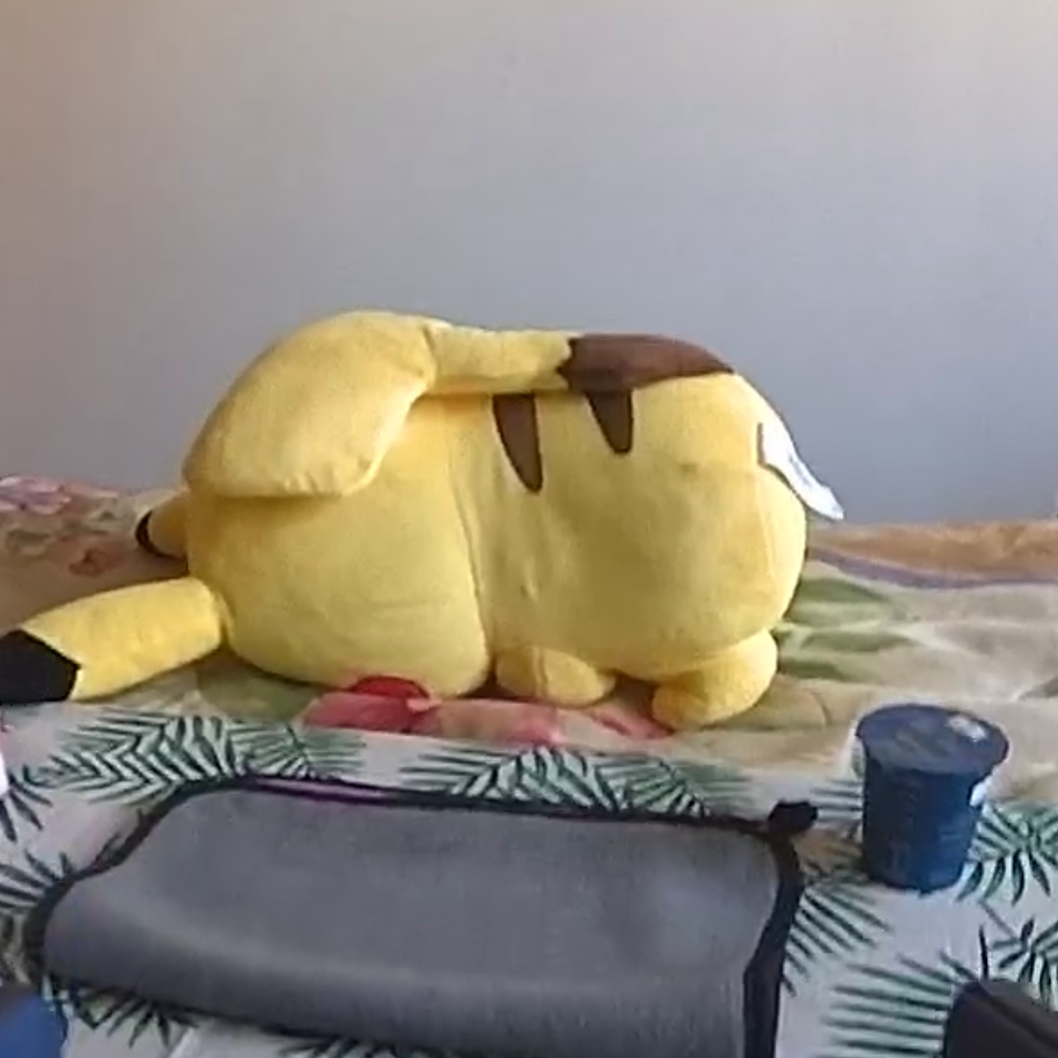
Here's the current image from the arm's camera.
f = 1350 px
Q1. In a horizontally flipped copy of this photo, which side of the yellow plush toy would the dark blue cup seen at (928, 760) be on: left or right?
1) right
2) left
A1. 2

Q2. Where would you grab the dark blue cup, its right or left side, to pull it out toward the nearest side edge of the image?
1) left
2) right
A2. 2

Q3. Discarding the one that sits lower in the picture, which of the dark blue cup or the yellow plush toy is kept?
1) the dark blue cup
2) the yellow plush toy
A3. 2

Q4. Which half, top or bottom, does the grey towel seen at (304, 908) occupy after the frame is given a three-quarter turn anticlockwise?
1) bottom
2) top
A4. 2

